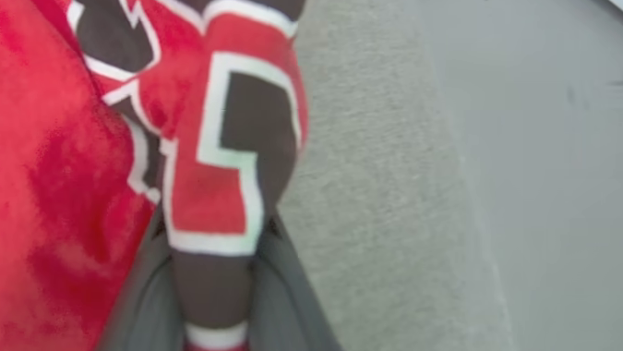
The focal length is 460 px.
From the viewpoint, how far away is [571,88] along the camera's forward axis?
0.709 meters

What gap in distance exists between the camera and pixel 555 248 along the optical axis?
0.670 meters

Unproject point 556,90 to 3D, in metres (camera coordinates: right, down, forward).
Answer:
(0.334, -0.121, 0.700)

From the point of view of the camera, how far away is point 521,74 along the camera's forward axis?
0.686m

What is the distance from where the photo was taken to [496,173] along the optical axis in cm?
64.2

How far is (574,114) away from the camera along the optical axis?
705 mm

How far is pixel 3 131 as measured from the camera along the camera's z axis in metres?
0.125

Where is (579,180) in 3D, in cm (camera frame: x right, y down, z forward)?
(35.8, 0.4, 70.1)

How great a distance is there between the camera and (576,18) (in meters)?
0.717

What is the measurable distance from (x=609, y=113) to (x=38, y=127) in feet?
2.583

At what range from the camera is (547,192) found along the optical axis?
0.679 meters

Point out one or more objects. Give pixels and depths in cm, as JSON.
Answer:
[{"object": "floor", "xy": [588, 231], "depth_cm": 69.7}]
